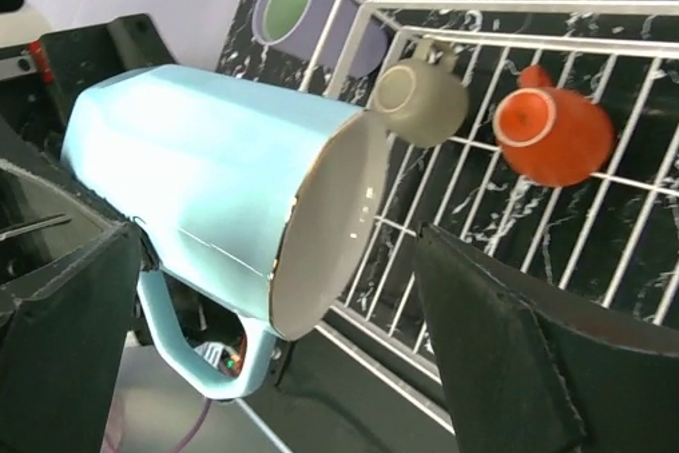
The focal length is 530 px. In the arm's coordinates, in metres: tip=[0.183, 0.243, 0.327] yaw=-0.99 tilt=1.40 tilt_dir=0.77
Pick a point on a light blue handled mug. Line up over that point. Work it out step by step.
Light blue handled mug: at (251, 182)
Going straight down, the gripper lands at: (273, 236)
Gap right in the image ≈ 0.000 m
Gap up in the image ≈ 0.014 m
Image right, in the arm's axes = (cos(yaw), sin(yaw)) = (cos(-0.99), sin(-0.99)) = (0.549, -0.836)
Image up, in the arm's axes = (-sin(yaw), cos(yaw)) = (0.836, 0.549)
Move = gap right × image right + gap up × image up = 0.000 × (0.549, -0.836) + 0.014 × (0.836, 0.549) = (0.012, 0.008) m
Goal = tip + move = (0.183, 0.243) + (0.012, 0.008) = (0.195, 0.251) m
Distance to move = √(0.012² + 0.008²) = 0.014 m
Lined up before the move (within 0.02 m)? 0.014 < 0.02, so yes
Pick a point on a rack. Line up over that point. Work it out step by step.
Rack: at (616, 255)
Going straight down, the gripper lands at: (273, 236)
Gap right in the image ≈ 0.000 m
Gap up in the image ≈ 0.050 m, ignoring height (the point only appears below the landing spot because of the viewpoint)
Image right, in the arm's axes = (cos(yaw), sin(yaw)) = (cos(-0.99), sin(-0.99)) = (0.549, -0.836)
Image up, in the arm's axes = (-sin(yaw), cos(yaw)) = (0.836, 0.549)
Move = gap right × image right + gap up × image up = 0.000 × (0.549, -0.836) + 0.050 × (0.836, 0.549) = (0.042, 0.027) m
Goal = tip + move = (0.183, 0.243) + (0.042, 0.027) = (0.225, 0.270) m
Distance to move = √(0.042² + 0.027²) = 0.050 m
Lined up before the move (within 0.02 m)? 0.050 ≥ 0.02, so no
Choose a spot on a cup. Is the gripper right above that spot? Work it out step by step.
Cup: at (555, 135)
Going straight down, the gripper lands at: (273, 236)
Gap right in the image ≈ 0.012 m
Gap up in the image ≈ 0.104 m
Image right, in the arm's axes = (cos(yaw), sin(yaw)) = (cos(-0.99), sin(-0.99)) = (0.549, -0.836)
Image up, in the arm's axes = (-sin(yaw), cos(yaw)) = (0.836, 0.549)
Move = gap right × image right + gap up × image up = 0.012 × (0.549, -0.836) + 0.104 × (0.836, 0.549) = (0.094, 0.047) m
Goal = tip + move = (0.183, 0.243) + (0.094, 0.047) = (0.277, 0.290) m
Distance to move = √(0.094² + 0.047²) = 0.105 m
Lined up (within 0.02 m)? 0.105 ≥ 0.02, so no
